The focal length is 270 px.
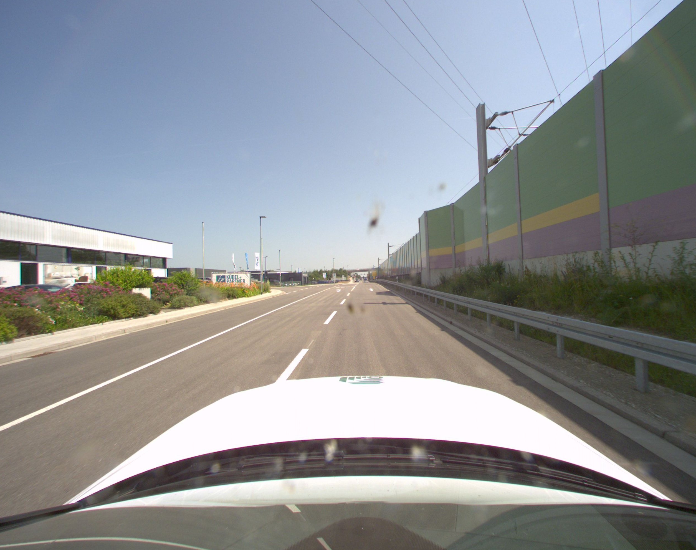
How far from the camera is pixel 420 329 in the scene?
7.58 metres

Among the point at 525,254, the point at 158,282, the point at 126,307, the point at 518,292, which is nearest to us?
the point at 518,292

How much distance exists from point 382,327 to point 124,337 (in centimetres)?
828

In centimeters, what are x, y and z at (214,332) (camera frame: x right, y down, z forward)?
(-413, 177, 850)

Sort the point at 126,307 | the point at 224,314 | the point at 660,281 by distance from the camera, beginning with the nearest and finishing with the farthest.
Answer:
the point at 660,281 < the point at 126,307 < the point at 224,314

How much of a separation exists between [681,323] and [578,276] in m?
2.10

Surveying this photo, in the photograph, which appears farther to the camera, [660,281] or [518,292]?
[518,292]

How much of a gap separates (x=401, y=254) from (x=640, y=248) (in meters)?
39.8

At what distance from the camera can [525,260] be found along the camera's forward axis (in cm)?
1018

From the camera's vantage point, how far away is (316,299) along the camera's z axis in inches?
730

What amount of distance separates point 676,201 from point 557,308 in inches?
127

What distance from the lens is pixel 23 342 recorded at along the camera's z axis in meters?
7.93

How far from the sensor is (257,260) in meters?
60.4

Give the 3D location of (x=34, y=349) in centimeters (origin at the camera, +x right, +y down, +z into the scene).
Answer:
(-800, 189, 721)

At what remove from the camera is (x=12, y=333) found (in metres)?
7.75

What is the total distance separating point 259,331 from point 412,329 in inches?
178

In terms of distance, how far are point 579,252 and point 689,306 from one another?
12.1ft

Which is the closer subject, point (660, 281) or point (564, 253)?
point (660, 281)

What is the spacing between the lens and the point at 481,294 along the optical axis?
32.8 ft

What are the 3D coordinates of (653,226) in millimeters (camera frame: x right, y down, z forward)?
(6634, -1035, 5589)

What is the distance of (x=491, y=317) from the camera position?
8427mm

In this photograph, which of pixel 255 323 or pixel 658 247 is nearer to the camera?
pixel 658 247

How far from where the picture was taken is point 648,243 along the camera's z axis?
568 cm
